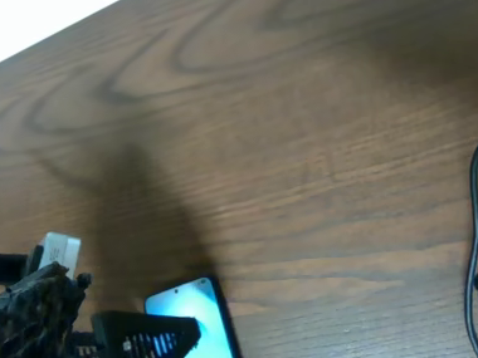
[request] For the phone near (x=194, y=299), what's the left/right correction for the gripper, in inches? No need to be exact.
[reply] 2 inches left
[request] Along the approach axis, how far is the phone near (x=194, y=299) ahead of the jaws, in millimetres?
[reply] About 183 millimetres
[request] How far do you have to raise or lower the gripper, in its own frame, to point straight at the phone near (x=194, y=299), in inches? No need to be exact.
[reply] 8 inches down
